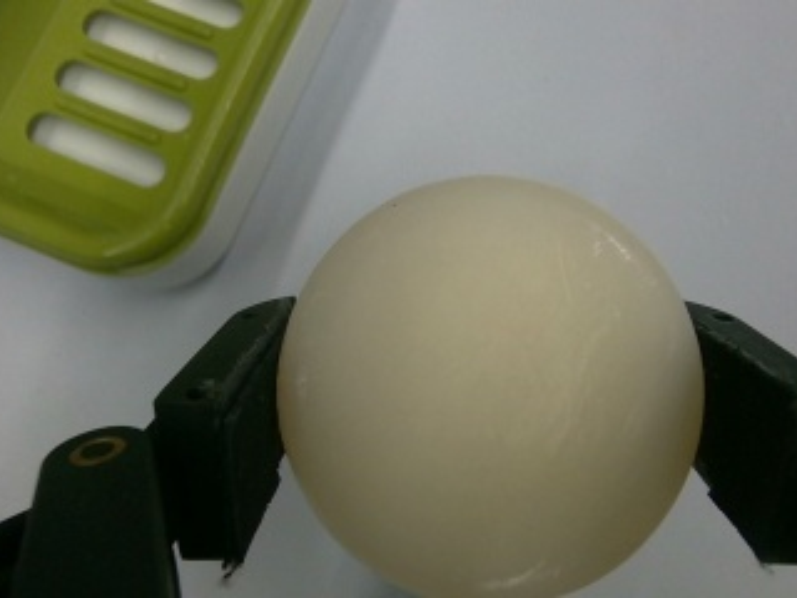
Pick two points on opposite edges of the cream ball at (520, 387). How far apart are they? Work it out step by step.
Real size ≈ 6.3 cm
Edge pixels: (280, 387), (701, 387)
Apparent size = 701 - 280 = 421 px
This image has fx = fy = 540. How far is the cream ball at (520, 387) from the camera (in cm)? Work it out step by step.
Distance = focal length * real size / apparent size = 540 * 6.3 / 421 = 8.1 cm
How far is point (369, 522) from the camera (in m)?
0.076
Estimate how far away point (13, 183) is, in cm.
14.4
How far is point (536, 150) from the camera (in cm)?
16.7
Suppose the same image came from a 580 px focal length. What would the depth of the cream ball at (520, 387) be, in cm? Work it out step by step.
Distance = focal length * real size / apparent size = 580 * 6.3 / 421 = 8.7 cm
